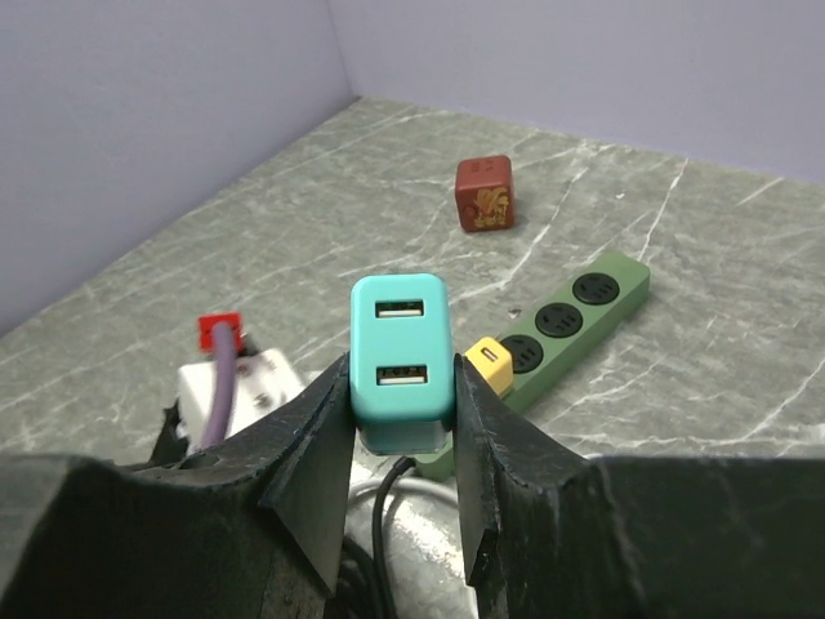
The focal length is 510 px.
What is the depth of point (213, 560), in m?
0.03
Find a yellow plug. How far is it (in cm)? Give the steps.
Location: (487, 355)
Opposite edges: (477, 342), (511, 382)
Size in pixels = sqrt((511 - 477)^2 + (382 - 342)^2) = 52 px
Physical size: about 3.7 cm
Depth = focal length * physical size / size in pixels = 510 * 3.7 / 52 = 36.3 cm
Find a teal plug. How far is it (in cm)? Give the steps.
Location: (402, 386)
Opposite edges: (349, 365), (451, 362)
Size in pixels = sqrt((451 - 349)^2 + (365 - 362)^2) = 102 px
Physical size: about 2.5 cm
Depth = focal length * physical size / size in pixels = 510 * 2.5 / 102 = 12.5 cm
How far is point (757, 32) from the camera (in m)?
0.44
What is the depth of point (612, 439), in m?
0.35
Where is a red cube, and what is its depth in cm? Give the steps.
Location: (485, 199)
Opposite edges: (481, 158), (487, 230)
Size in pixels = sqrt((487 - 481)^2 + (230 - 158)^2) = 72 px
Physical size: about 7.5 cm
Depth = focal length * physical size / size in pixels = 510 * 7.5 / 72 = 53.1 cm
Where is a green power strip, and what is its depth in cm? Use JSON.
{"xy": [551, 338], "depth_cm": 39.2}
